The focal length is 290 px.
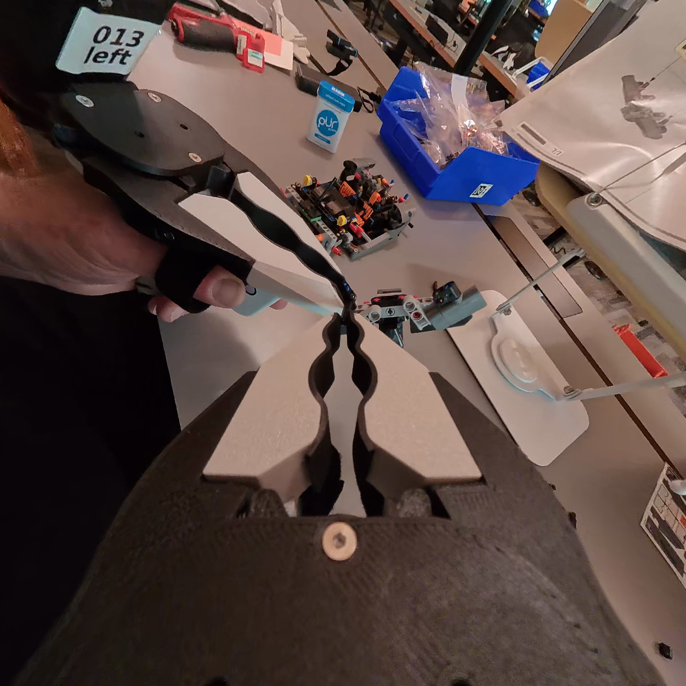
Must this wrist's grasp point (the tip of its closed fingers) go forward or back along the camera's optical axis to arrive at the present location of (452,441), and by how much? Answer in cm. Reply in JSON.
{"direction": "back", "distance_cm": 8.1}

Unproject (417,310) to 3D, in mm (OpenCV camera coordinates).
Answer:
(46, -20, 175)

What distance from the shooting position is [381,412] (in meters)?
0.079

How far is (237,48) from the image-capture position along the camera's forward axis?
495 mm

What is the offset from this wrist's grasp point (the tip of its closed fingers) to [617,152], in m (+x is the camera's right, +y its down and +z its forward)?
(0.237, -0.150, 0.097)

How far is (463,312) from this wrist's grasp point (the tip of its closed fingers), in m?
0.074

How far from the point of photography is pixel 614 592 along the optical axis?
0.910 ft

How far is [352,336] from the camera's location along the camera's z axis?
0.124 m

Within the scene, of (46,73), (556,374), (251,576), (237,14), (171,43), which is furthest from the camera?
(237,14)

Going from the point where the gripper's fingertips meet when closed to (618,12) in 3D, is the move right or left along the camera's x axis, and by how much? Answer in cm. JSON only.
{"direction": "right", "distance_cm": 54.8}

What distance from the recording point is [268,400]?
3.26 inches

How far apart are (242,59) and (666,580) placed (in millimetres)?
931

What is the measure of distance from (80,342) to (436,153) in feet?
1.877

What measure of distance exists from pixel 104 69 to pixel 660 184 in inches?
14.79

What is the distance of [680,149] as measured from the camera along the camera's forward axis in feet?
0.772

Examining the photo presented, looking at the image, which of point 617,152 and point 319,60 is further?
point 319,60

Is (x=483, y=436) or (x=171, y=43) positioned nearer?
(x=483, y=436)

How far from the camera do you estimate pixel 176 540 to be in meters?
0.053

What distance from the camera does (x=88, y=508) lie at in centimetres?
16.0

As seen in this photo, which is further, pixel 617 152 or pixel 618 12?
pixel 618 12

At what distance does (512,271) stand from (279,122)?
0.464 meters

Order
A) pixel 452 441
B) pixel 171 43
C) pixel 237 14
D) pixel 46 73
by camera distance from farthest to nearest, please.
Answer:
1. pixel 237 14
2. pixel 171 43
3. pixel 46 73
4. pixel 452 441

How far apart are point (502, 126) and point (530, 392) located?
30.2 centimetres

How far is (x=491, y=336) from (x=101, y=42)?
42.4cm

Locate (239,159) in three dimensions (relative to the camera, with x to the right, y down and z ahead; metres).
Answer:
(-0.063, -0.112, 0.175)

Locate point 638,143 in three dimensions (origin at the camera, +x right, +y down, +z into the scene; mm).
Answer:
(254, -171, 247)

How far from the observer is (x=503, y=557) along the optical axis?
0.048m
